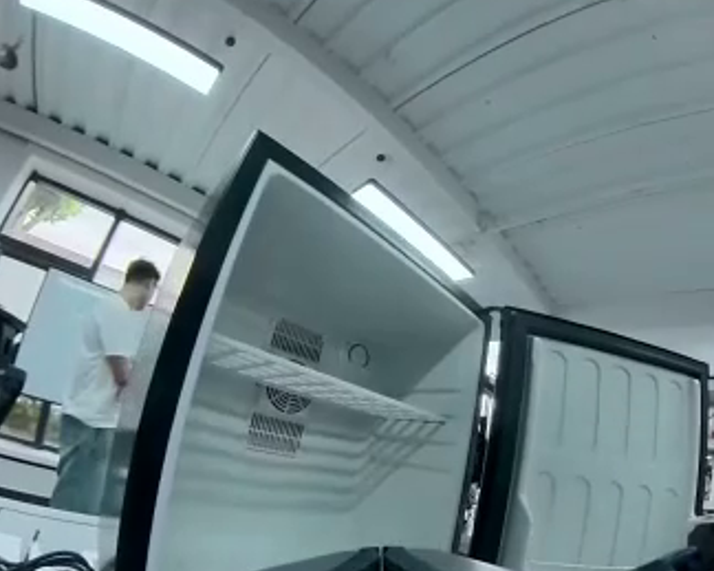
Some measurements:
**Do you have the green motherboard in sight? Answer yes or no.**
no

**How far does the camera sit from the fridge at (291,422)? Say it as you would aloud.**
nineteen inches

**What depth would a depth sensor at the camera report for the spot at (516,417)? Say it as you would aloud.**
sixteen inches

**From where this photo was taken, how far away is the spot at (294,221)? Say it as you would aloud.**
fourteen inches

